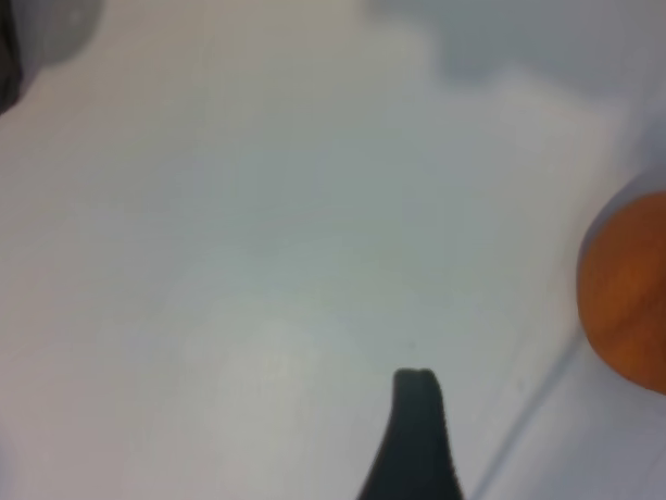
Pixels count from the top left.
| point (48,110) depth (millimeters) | 262 |
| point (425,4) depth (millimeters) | 247 |
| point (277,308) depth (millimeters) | 264 |
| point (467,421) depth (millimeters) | 268 |
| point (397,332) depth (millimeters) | 263 |
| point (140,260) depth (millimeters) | 265 |
